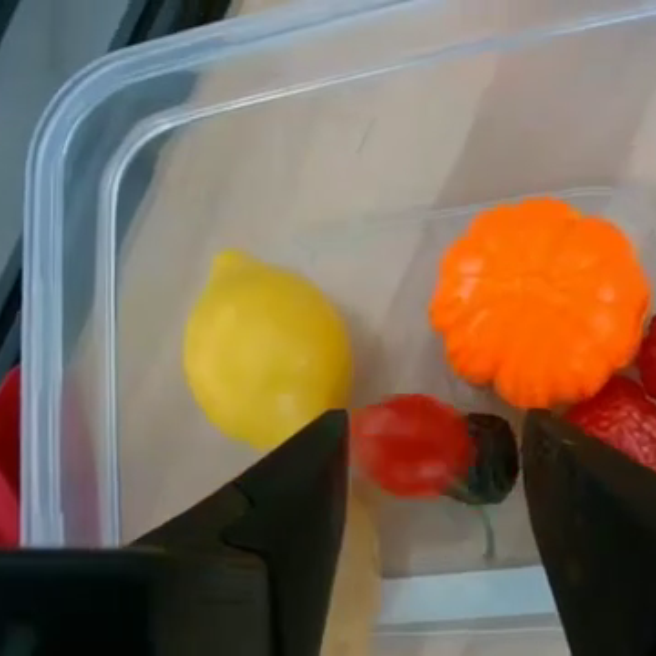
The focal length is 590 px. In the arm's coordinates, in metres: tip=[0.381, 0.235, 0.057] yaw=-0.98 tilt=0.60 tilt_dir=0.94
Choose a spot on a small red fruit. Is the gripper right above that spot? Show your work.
Small red fruit: pixel (410, 445)
Spot straight below the gripper: (453, 439)
Gap right in the image ≈ -0.008 m
Gap up in the image ≈ -0.001 m
Image right, in the arm's axes = (cos(yaw), sin(yaw)) = (cos(-0.98), sin(-0.98)) = (0.557, -0.830)
Image up, in the arm's axes = (-sin(yaw), cos(yaw)) = (0.830, 0.557)
Move = gap right × image right + gap up × image up = -0.008 × (0.557, -0.830) + (-0.001) × (0.830, 0.557) = (-0.005, 0.006) m
Goal = tip + move = (0.381, 0.235) + (-0.005, 0.006) = (0.376, 0.241) m
Distance to move = √((-0.005)² + 0.006²) = 0.008 m
Lined up (within 0.02 m)? 0.008 < 0.02, so yes
